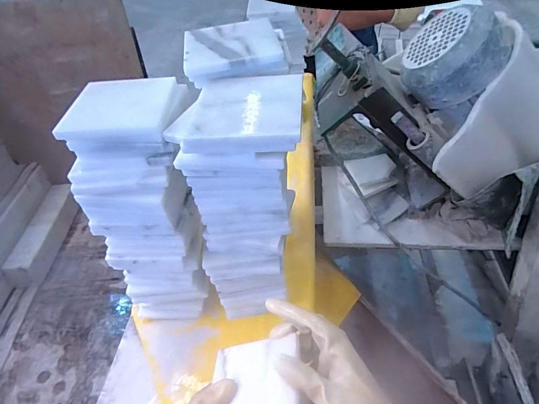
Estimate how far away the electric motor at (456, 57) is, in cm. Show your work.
Edges: (413, 95), (494, 14)
Actual span ≈ 18.6 cm
Apparent span = √((494 − 413)² + (95 − 14)²) = 115 px
Focal length ≈ 350 px
Distance from the camera = focal length × actual span / apparent span = 350 × 18.6 / 115 = 56.6 cm
